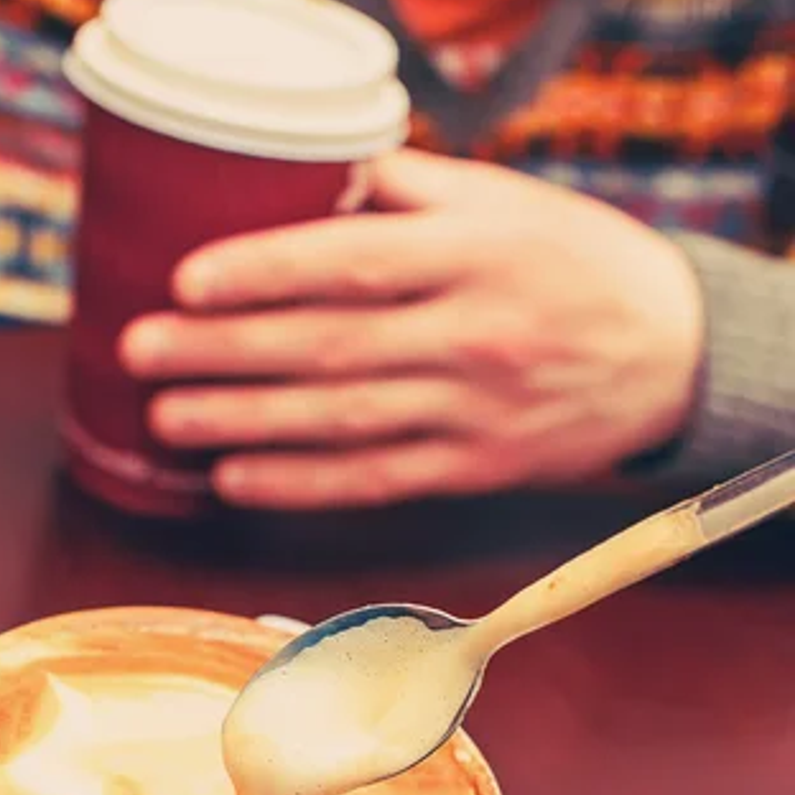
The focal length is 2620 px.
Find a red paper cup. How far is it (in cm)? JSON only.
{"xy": [200, 179], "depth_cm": 66.7}
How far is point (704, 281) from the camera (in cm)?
79.1
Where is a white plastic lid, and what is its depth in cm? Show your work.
Location: (243, 67)
Endpoints: (77, 36), (406, 98)
Apparent size = √((406 - 77)² + (98 - 36)²) = 335 px
Actual size ≈ 8.6 cm
Depth = focal length × actual size / apparent size = 2620 × 8.6 / 335 = 67.3 cm
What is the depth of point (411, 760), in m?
0.49
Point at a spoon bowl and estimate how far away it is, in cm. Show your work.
Location: (383, 615)
Endpoints: (301, 630), (480, 681)
Apparent size = √((480 - 301)² + (681 - 630)²) = 186 px
Actual size ≈ 3.6 cm
Depth = focal length × actual size / apparent size = 2620 × 3.6 / 186 = 50.7 cm
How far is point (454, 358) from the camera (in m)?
0.74
